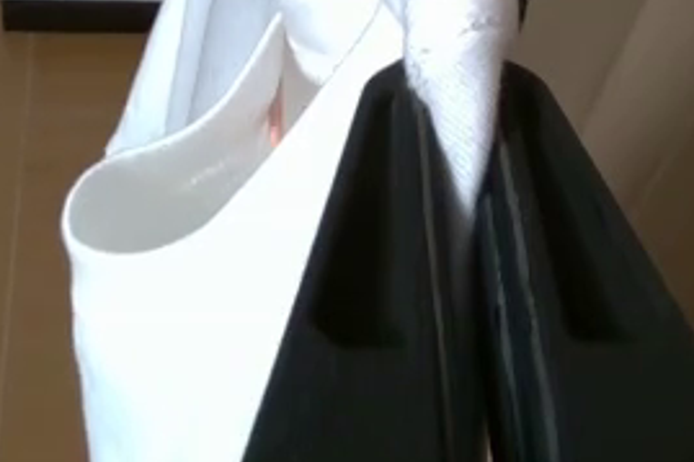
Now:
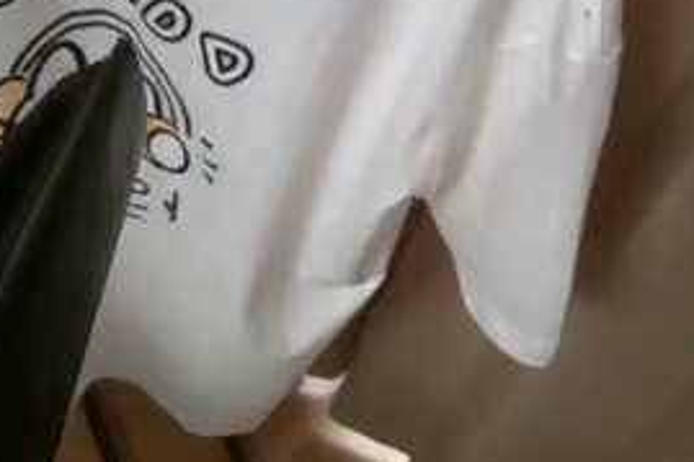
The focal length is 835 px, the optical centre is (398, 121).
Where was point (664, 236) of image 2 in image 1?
out of view
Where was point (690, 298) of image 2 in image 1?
out of view
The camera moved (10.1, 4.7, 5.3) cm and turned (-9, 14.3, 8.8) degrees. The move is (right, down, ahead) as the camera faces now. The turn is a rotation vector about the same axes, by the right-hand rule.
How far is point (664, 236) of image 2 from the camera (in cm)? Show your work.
Same point in image 1: out of view, so can't triangulate
Estimated depth ≈ 70.2 cm
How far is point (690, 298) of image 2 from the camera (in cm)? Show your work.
Same point in image 1: out of view, so can't triangulate
Estimated depth ≈ 71.2 cm
